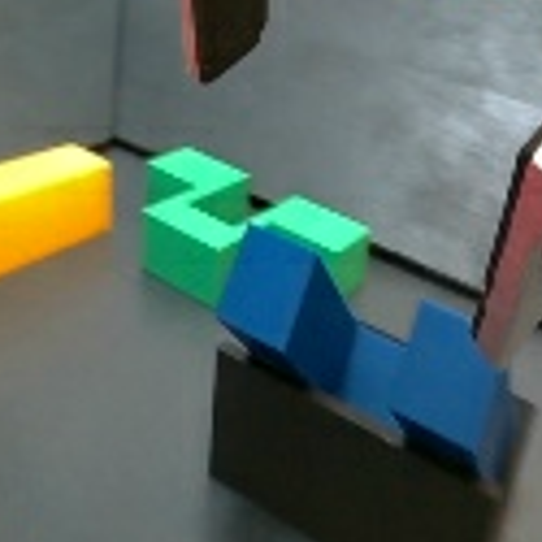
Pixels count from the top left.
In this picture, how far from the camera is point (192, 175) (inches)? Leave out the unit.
19.2
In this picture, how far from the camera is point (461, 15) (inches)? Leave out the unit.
21.1
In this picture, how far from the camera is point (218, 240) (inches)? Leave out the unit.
16.1
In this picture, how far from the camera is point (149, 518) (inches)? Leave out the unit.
10.9
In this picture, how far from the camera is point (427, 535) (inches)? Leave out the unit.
9.7
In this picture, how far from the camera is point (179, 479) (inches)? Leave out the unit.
11.6
